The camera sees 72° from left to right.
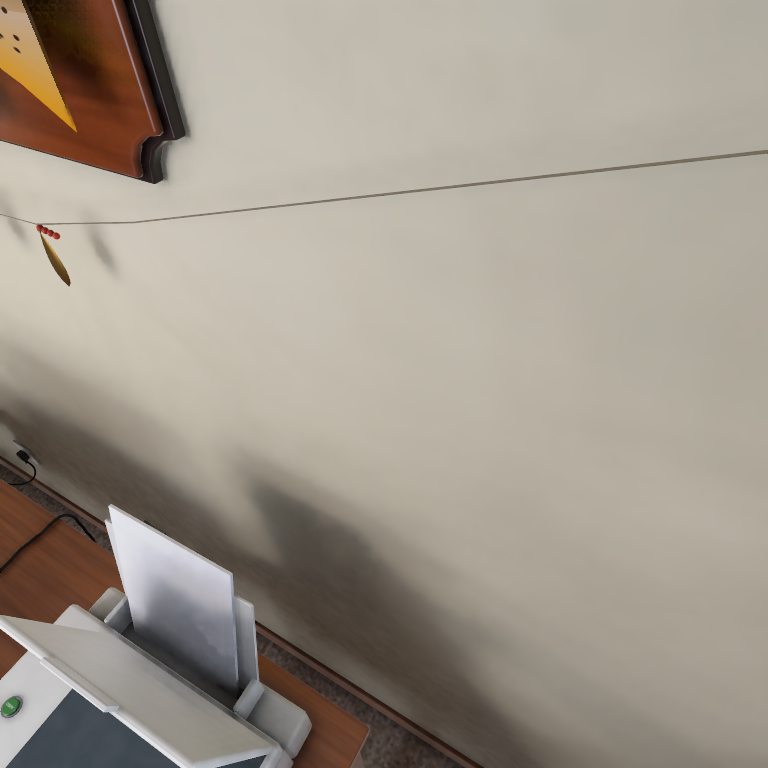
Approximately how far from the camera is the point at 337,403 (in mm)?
621

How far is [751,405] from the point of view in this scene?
1.180 ft

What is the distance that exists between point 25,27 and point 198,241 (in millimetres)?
213

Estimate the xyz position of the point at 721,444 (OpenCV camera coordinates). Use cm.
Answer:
(24.9, 4.5, 39.1)

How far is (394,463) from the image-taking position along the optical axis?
2.105 ft

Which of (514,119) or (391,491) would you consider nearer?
(514,119)

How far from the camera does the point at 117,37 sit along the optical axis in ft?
1.33

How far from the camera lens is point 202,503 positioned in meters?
1.15

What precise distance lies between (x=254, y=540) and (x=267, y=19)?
0.98 m

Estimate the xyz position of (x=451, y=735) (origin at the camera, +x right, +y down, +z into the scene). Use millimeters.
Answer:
(170, 884, 1334)

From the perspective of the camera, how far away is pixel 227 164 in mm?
465

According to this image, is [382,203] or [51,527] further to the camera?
[51,527]

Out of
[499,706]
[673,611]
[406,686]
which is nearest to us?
[673,611]

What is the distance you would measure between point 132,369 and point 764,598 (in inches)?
34.49

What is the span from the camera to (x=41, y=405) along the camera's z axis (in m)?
1.31

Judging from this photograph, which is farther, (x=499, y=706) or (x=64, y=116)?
(x=499, y=706)

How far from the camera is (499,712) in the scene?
40.66 inches

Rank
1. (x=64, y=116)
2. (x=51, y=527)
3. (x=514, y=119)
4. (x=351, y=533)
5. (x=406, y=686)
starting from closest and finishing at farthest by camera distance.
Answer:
(x=514, y=119) → (x=64, y=116) → (x=351, y=533) → (x=51, y=527) → (x=406, y=686)

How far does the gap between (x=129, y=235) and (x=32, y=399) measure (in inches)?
36.71

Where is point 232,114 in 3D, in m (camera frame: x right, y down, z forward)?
(-0.122, -0.217, 0.427)

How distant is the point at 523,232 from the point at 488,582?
0.51 meters

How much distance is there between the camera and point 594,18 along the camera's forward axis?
0.27 meters

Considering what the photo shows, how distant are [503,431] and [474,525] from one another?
184 mm
